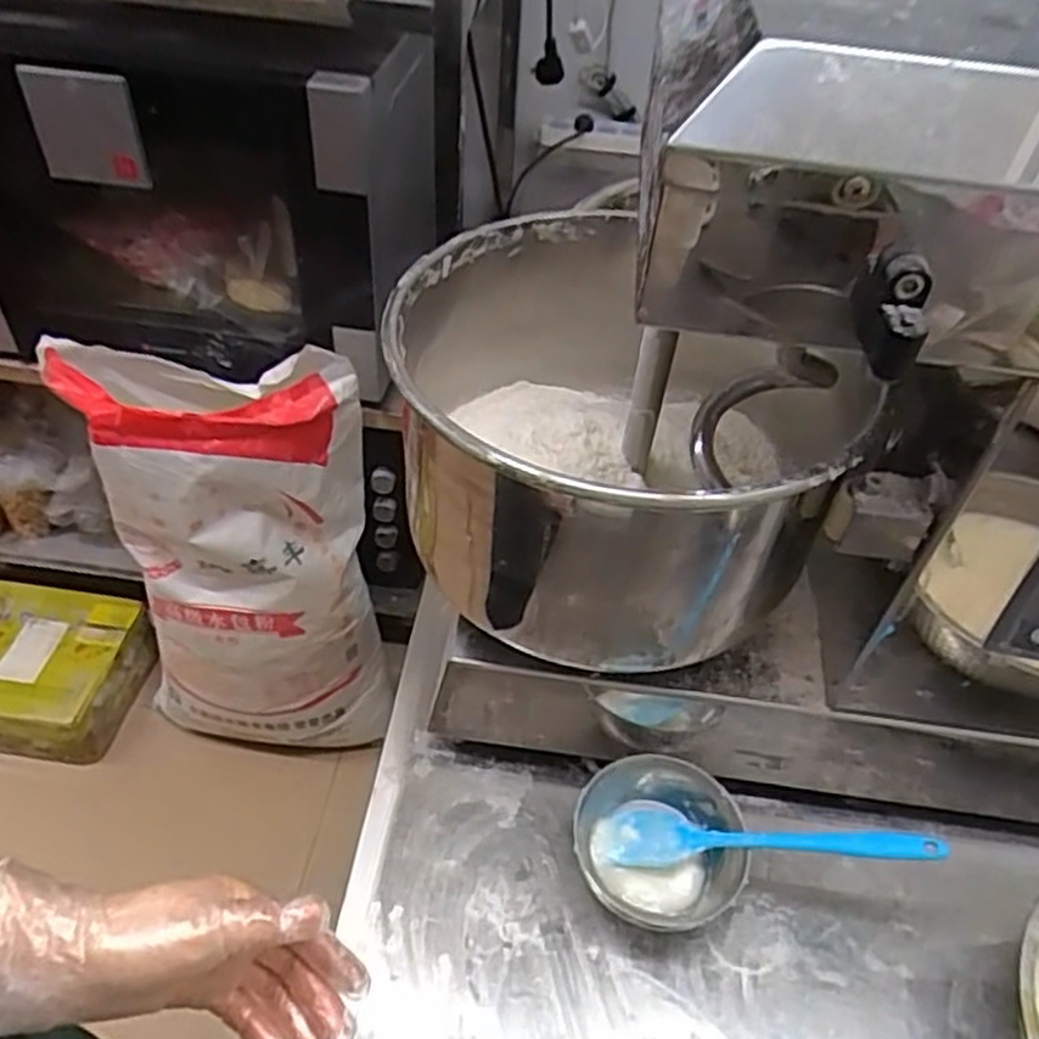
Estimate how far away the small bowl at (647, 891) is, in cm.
56.6
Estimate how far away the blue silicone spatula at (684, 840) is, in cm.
54.3
